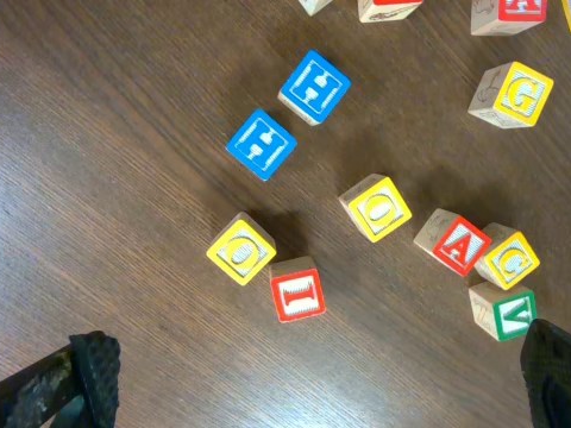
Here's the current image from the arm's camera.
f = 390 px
Between the point at column 447, row 320 and the point at column 267, row 125, the lens is nearest to the point at column 267, row 125.
The distance separating the point at column 10, row 283 and the point at column 447, row 320 is roughly 11.9 inches.
In the real scene, the point at column 69, row 300 and the point at column 267, row 125 are separated by 6.9 inches, point to point.
The distance from the camera to the point at column 11, row 315 is 10.3 inches.
Along the camera's viewing axis, the point at column 406, row 209 is 9.2 inches out.
The scene depth at the point at column 50, row 224 is 10.0 inches.
